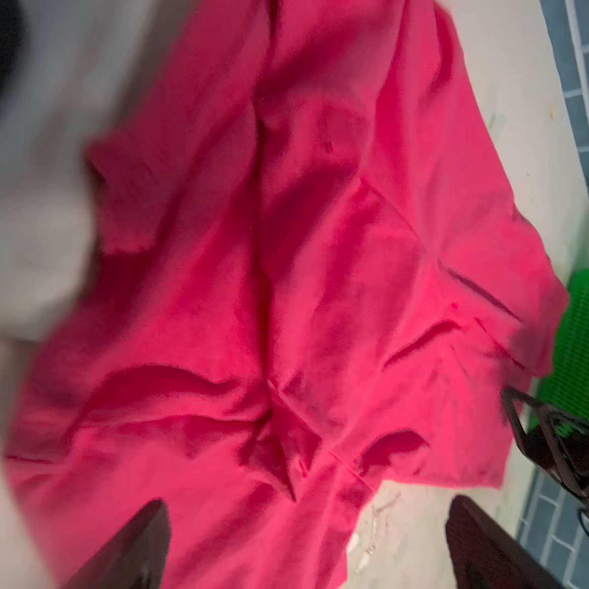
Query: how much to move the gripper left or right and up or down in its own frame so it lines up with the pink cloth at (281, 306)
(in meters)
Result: left 0.009, up 0.029
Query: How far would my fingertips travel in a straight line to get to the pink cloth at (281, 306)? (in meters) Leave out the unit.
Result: 0.075
